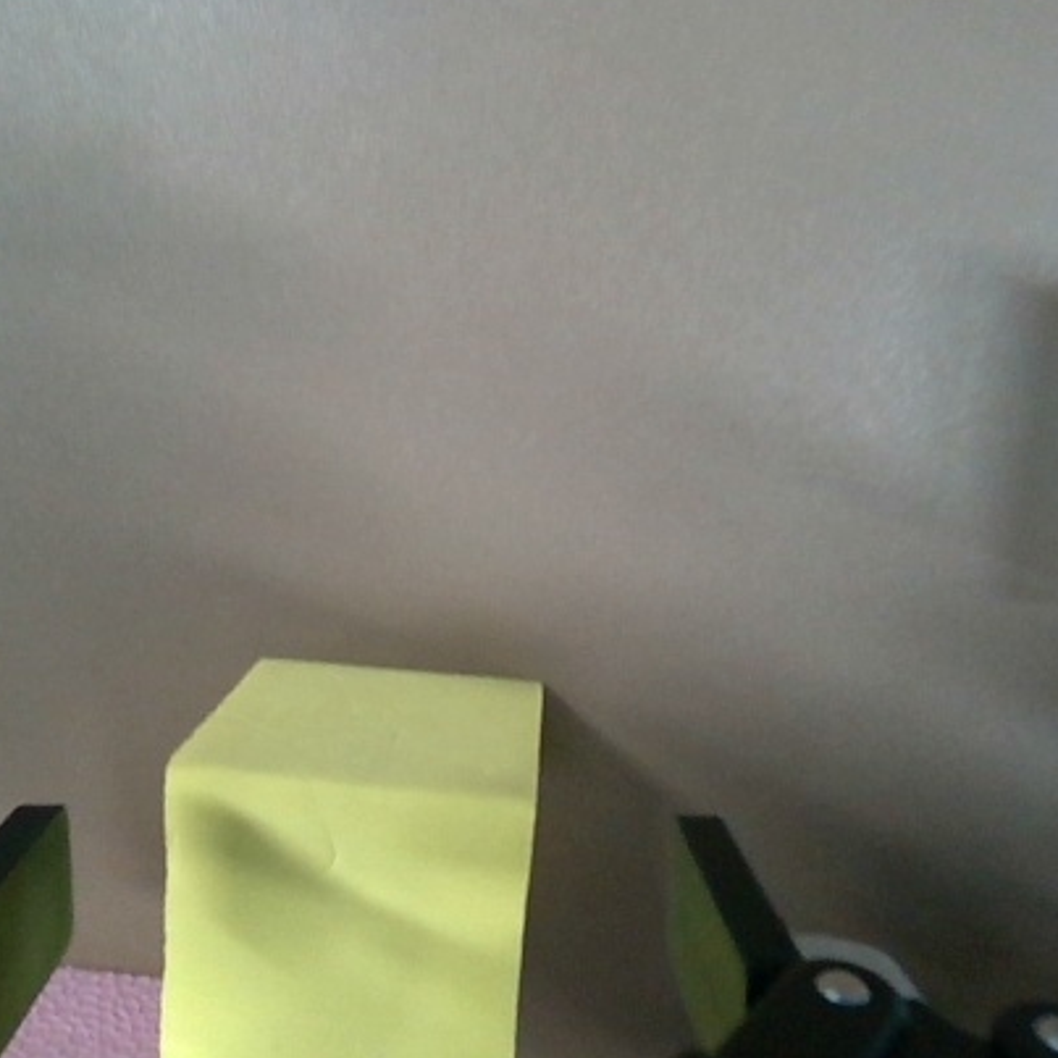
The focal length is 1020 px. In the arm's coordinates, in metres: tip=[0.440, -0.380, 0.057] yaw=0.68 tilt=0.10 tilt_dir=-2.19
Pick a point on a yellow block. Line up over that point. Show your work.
Yellow block: at (347, 878)
Where the gripper would land: (377, 850)
Gap right in the picture ≈ -0.005 m
Gap up in the picture ≈ -0.005 m
Picture right, in the arm's axes = (cos(yaw), sin(yaw)) = (cos(0.68), sin(0.68)) = (0.778, 0.629)
Picture up, in the arm's axes = (-sin(yaw), cos(yaw)) = (-0.629, 0.778)
Move = gap right * picture right + gap up * picture up = -0.005 * (0.778, 0.629) + (-0.005) * (-0.629, 0.778) = (-0.001, -0.007) m
Target = tip + move = (0.440, -0.380) + (-0.001, -0.007) = (0.439, -0.387) m
Distance to move = sqrt((-0.001)^2 + (-0.007)^2) = 0.007 m
Already lined up (within 0.02 m)? 0.007 < 0.02, so yes
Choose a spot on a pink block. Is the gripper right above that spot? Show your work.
Pink block: at (87, 1035)
Where the gripper would land: (377, 850)
Gap right in the picture ≈ -0.073 m
Gap up in the picture ≈ -0.065 m
Picture right, in the arm's axes = (cos(yaw), sin(yaw)) = (cos(0.68), sin(0.68)) = (0.778, 0.629)
Picture up, in the arm's axes = (-sin(yaw), cos(yaw)) = (-0.629, 0.778)
Move = gap right * picture right + gap up * picture up = -0.073 * (0.778, 0.629) + (-0.065) * (-0.629, 0.778) = (-0.016, -0.096) m
Target = tip + move = (0.440, -0.380) + (-0.016, -0.096) = (0.424, -0.476) m
Distance to move = sqrt((-0.016)^2 + (-0.096)^2) = 0.097 m
Lined up (within 0.02 m)? 0.097 >= 0.02, so no
